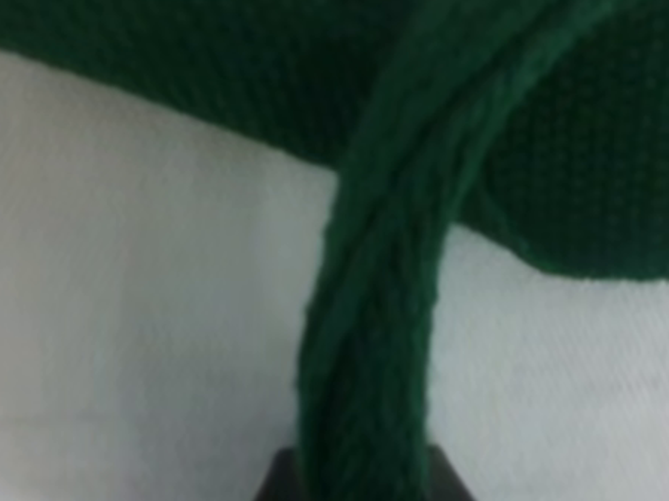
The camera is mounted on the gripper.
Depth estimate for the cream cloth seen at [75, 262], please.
0.12 m
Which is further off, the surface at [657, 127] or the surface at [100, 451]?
the surface at [100, 451]
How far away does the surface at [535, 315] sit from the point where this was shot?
0.13 m
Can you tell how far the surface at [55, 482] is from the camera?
0.13 m
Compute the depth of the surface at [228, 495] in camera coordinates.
0.13 m
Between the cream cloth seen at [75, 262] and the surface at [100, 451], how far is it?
0.03 m
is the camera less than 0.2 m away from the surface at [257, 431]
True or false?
true
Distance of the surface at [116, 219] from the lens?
0.12 m
